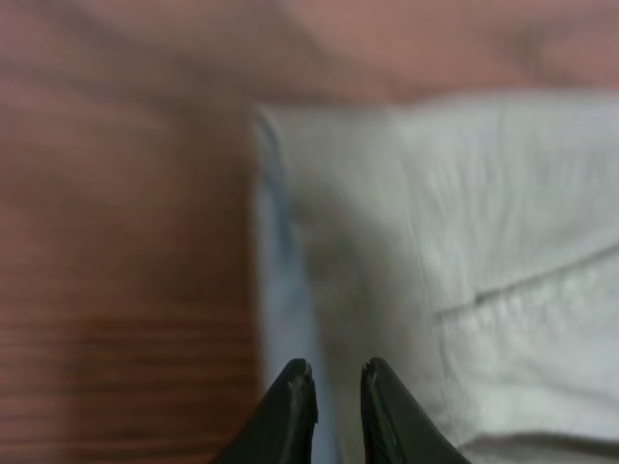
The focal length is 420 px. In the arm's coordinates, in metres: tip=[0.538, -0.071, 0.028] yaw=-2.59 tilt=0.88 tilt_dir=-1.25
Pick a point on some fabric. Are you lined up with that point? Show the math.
Fabric: at (520, 223)
Where the gripper would land if lowered straight down: (309, 385)
Gap right in the image ≈ 0.079 m
Gap up in the image ≈ 0.060 m
Image right, in the arm's axes = (cos(yaw), sin(yaw)) = (cos(-2.59), sin(-2.59)) = (-0.852, -0.524)
Image up, in the arm's axes = (-sin(yaw), cos(yaw)) = (0.524, -0.852)
Move = gap right * image right + gap up * image up = 0.079 * (-0.852, -0.524) + 0.060 * (0.524, -0.852) = (-0.036, -0.093) m
New position = tip + move = (0.538, -0.071) + (-0.036, -0.093) = (0.502, -0.164) m
Distance to move = sqrt((-0.036)^2 + (-0.093)^2) = 0.100 m
Lined up (within 0.02 m)? 0.100 >= 0.02, so no
